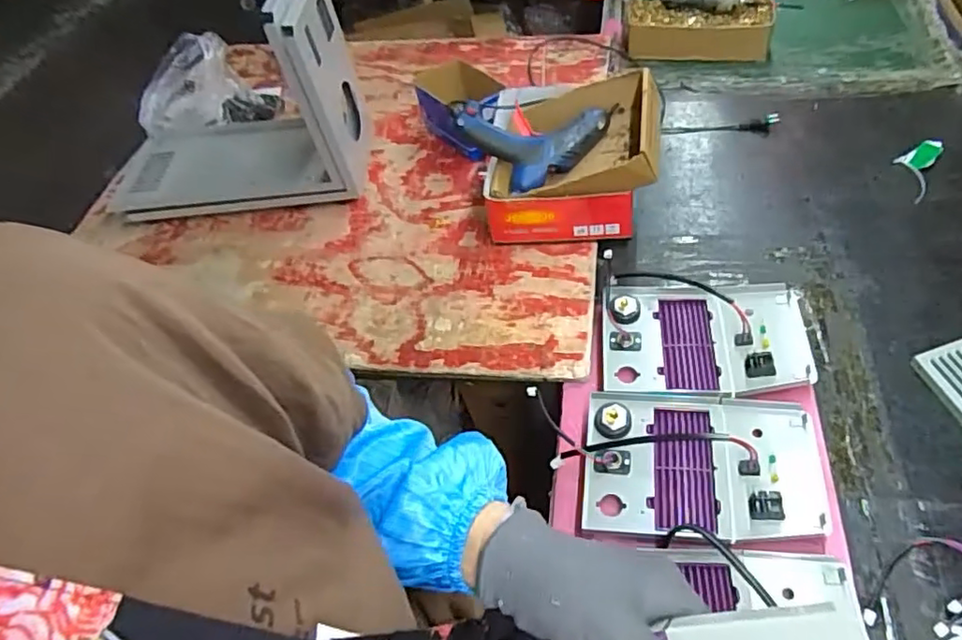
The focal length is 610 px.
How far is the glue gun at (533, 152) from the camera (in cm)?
83.8
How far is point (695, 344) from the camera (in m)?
0.705
